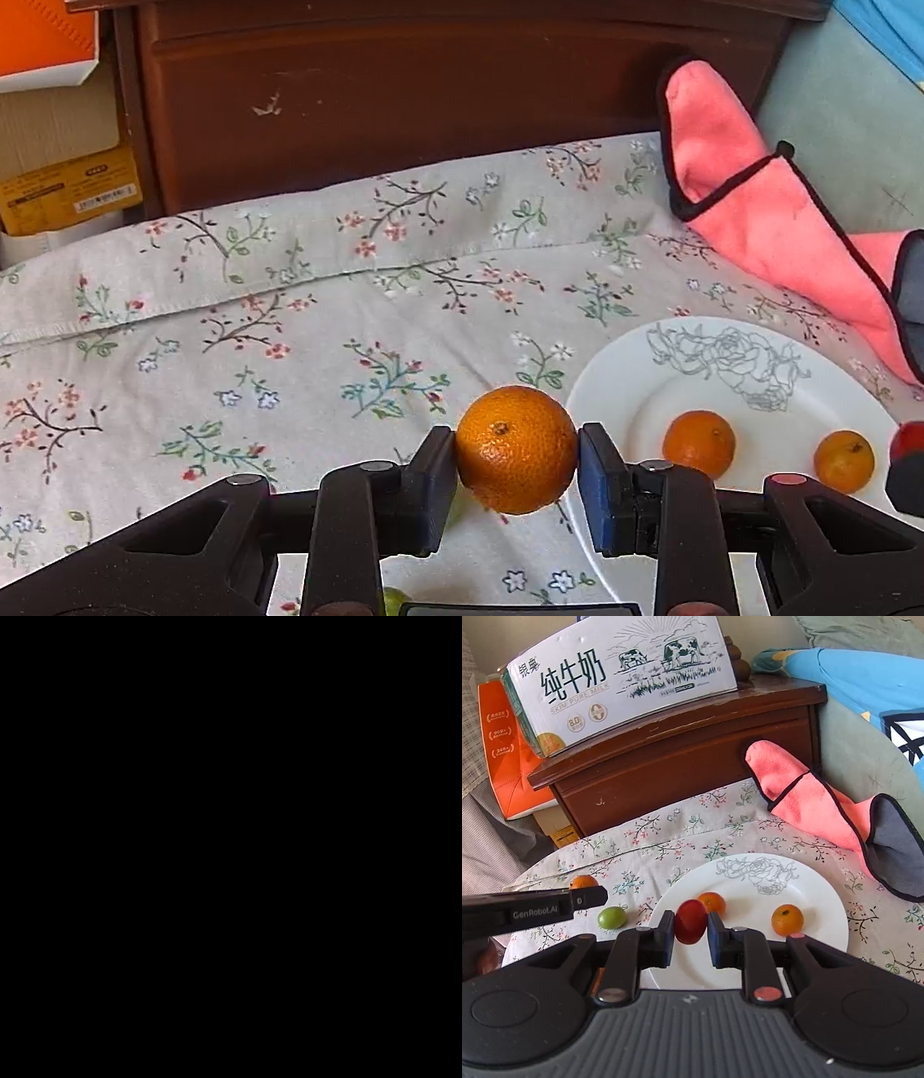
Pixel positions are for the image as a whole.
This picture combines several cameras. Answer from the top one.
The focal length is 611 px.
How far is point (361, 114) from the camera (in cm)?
31.7
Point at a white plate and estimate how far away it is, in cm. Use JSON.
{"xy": [619, 383], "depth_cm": 28.6}
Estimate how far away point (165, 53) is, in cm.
24.1
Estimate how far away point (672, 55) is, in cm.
39.4
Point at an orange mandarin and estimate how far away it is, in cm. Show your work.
Pixel: (515, 450)
Endpoints: (516, 385), (516, 515)
Size in the image = 515 - 385 = 130 px
True size ~ 3.1 cm
Distance = focal length * true size / size in the image = 611 * 3.1 / 130 = 14.6 cm
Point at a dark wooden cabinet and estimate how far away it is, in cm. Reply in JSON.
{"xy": [440, 73], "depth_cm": 32.2}
